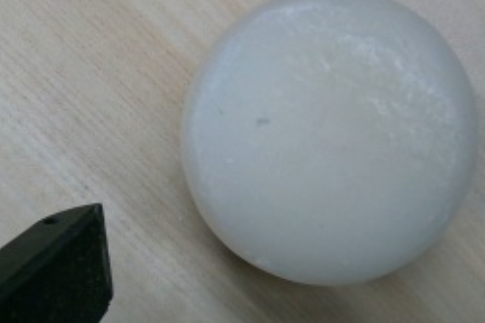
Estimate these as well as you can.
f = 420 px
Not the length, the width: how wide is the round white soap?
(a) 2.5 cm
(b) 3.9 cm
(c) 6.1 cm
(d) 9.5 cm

(c) 6.1 cm

